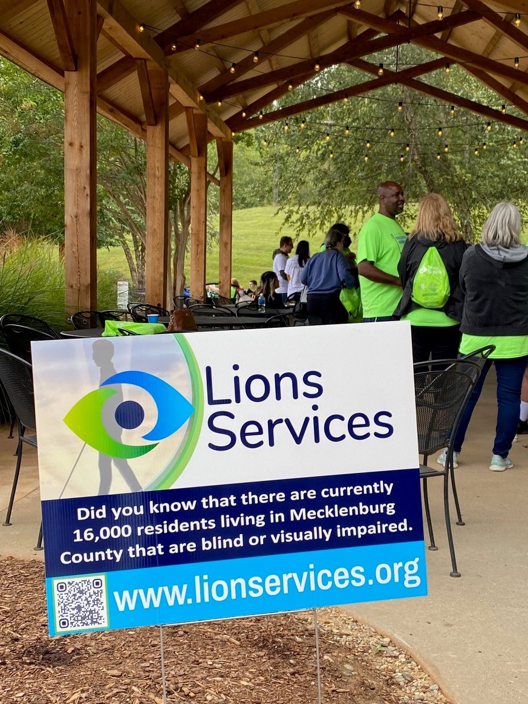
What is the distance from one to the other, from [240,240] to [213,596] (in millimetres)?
48335

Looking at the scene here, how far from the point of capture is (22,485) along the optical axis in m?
4.88

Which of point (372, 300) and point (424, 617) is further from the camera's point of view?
point (372, 300)

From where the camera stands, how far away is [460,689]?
2.57m

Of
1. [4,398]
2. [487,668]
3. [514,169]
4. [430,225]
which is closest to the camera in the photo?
[487,668]

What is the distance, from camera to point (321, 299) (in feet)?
21.7

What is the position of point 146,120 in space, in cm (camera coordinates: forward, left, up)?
(1133, 142, 280)

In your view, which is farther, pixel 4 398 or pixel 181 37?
pixel 181 37

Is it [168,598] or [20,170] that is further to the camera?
[20,170]

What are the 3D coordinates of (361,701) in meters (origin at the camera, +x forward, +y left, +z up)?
(2.49, -0.27, -0.96)

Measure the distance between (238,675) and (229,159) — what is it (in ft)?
50.2

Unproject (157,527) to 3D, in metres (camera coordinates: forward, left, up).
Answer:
(1.79, 0.21, -0.34)

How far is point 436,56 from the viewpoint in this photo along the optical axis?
26.8 metres

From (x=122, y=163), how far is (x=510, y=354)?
59.7 ft

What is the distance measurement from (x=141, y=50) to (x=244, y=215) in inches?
1963

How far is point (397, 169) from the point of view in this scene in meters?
22.0

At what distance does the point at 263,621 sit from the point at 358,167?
19.8m

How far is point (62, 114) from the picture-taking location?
19464 mm

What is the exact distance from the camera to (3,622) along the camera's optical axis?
2.94 m

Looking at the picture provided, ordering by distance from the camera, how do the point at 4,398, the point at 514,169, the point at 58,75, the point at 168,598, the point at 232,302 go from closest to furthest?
1. the point at 168,598
2. the point at 4,398
3. the point at 58,75
4. the point at 232,302
5. the point at 514,169

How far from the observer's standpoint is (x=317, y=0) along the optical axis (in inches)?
453

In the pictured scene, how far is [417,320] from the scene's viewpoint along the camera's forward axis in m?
5.49

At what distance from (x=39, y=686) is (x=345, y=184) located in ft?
67.0
